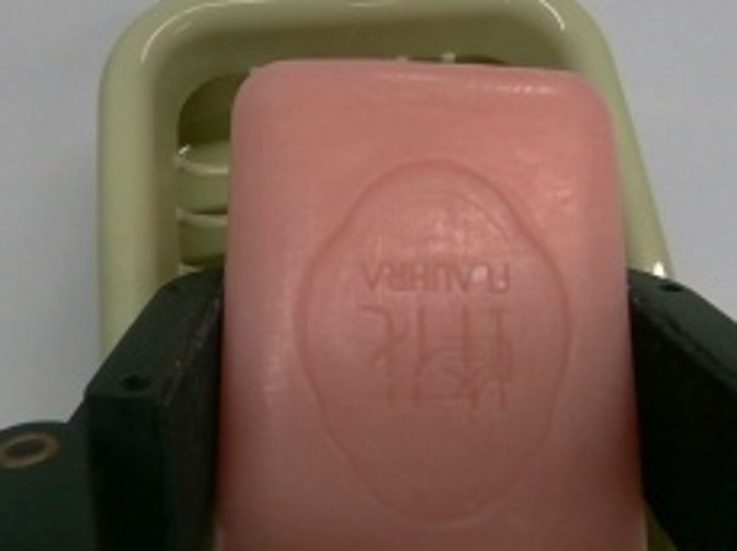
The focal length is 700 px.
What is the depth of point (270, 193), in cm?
8.4
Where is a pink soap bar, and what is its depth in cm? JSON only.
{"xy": [430, 507], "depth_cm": 7.7}
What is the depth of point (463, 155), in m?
0.085
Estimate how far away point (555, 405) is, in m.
0.080
